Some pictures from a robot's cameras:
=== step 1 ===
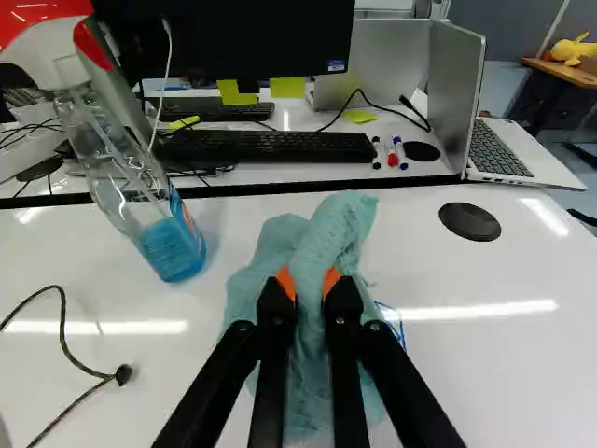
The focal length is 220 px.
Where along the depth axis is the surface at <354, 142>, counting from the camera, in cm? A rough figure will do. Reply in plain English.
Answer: Close to 48 centimetres.
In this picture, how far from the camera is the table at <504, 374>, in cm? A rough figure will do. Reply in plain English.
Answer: The camera is 21 centimetres from the table at <504, 374>.
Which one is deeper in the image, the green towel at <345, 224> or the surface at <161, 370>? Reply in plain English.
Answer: the surface at <161, 370>
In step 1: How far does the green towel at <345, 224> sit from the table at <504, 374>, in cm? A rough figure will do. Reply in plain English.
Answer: 23 centimetres
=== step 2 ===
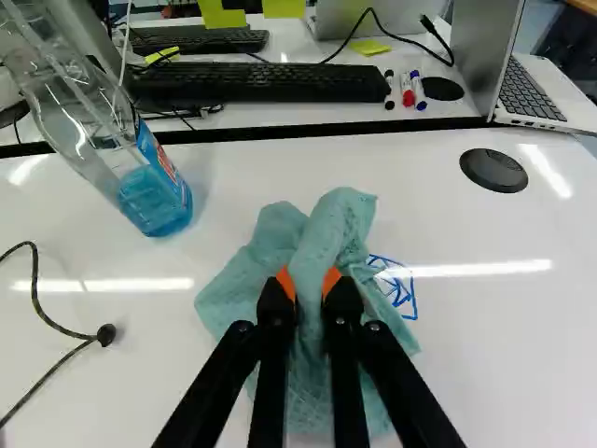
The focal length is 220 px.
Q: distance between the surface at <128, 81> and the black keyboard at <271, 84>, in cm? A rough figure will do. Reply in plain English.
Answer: I get 24 centimetres.
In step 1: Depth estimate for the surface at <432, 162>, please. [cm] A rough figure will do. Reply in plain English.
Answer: Roughly 46 centimetres from the viewpoint.
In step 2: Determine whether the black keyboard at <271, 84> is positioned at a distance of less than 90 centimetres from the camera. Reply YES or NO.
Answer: YES
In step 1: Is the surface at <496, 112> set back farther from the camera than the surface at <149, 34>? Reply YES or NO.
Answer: YES
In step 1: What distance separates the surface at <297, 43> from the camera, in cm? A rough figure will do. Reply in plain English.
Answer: Roughly 36 centimetres.
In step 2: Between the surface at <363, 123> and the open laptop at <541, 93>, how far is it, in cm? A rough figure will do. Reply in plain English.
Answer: Around 35 centimetres.
